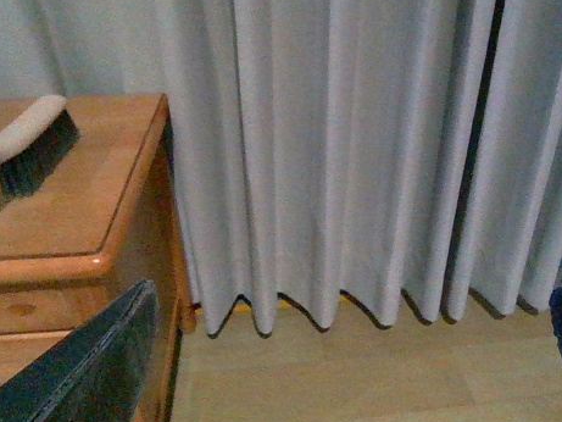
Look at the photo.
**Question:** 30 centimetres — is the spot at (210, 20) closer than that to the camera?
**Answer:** No.

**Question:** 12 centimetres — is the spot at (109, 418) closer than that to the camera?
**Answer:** Yes.

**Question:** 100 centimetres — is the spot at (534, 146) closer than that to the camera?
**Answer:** Yes.

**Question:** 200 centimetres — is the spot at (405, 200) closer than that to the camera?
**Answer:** Yes.

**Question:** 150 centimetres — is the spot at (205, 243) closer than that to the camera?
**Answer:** Yes.

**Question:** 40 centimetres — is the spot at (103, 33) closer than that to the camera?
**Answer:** No.

